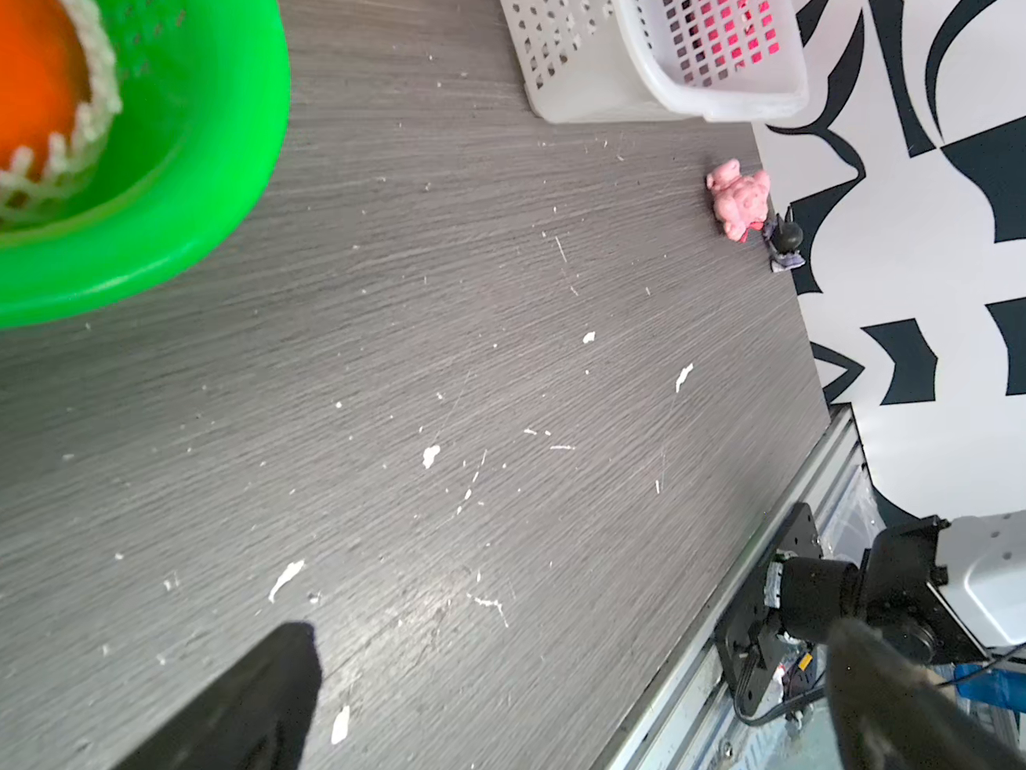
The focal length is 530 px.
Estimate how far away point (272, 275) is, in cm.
21.5
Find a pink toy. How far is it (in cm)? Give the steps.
Position in the image: (740, 193)
Endpoints: (714, 207), (769, 191)
Span in the image = √((769 − 714)² + (207 − 191)²) = 57 px
Physical span ≈ 5.3 cm
Depth = focal length × physical span / span in the image = 530 × 5.3 / 57 = 49.3 cm
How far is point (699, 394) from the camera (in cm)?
44.0
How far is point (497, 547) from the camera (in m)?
0.274
